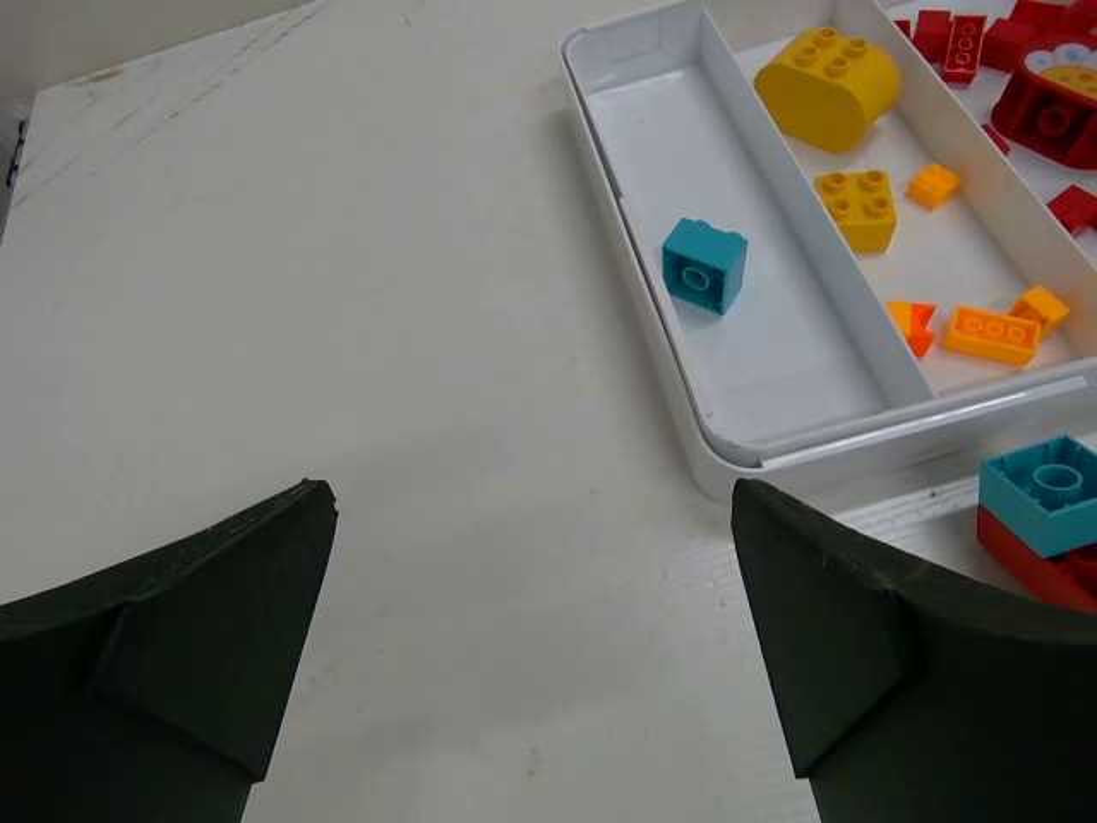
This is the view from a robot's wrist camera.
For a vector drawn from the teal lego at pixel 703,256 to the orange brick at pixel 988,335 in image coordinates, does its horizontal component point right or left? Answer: Right.
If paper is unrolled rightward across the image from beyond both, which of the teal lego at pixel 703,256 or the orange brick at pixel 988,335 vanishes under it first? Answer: The teal lego.
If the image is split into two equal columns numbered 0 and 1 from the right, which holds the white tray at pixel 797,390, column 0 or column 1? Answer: Column 0.
